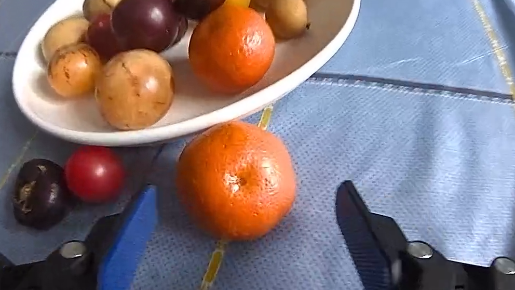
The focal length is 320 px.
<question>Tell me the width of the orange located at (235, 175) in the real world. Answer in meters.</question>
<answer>0.043 m</answer>
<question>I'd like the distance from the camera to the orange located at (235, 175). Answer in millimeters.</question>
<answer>110 mm</answer>
